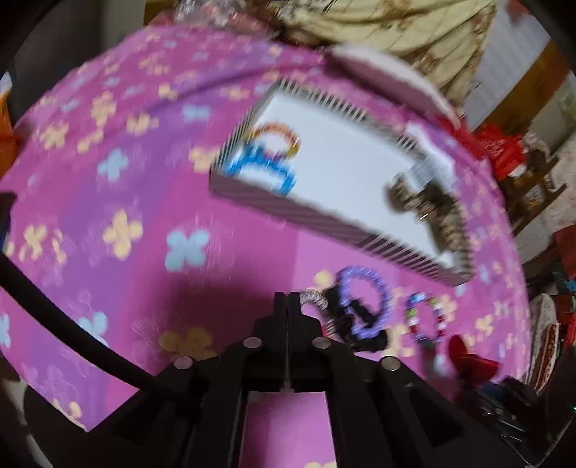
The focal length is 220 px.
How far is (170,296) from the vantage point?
0.15 meters

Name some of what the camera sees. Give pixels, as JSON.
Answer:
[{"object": "silver glitter bracelet", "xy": [316, 298]}]

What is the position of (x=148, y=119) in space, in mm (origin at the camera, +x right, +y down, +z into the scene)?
(-176, -154, 206)

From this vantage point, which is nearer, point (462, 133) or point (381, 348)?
point (381, 348)

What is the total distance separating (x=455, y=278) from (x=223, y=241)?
27.1cm

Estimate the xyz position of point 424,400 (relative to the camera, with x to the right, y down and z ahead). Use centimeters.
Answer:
(4.2, 4.9, 4.5)

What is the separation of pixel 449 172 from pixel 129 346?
1.913 feet

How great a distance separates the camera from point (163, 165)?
0.19 m

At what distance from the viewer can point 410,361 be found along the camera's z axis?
0.18m

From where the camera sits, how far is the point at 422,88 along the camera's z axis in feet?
1.28

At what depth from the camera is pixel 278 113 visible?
276mm

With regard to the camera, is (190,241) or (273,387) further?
(190,241)

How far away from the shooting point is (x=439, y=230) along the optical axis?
0.25 m

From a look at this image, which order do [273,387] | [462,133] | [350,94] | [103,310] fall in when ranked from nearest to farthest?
1. [273,387]
2. [103,310]
3. [350,94]
4. [462,133]

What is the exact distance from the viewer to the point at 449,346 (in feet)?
0.49

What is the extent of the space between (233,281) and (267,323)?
8.3 cm

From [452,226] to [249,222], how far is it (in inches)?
11.89

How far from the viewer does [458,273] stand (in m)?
0.21
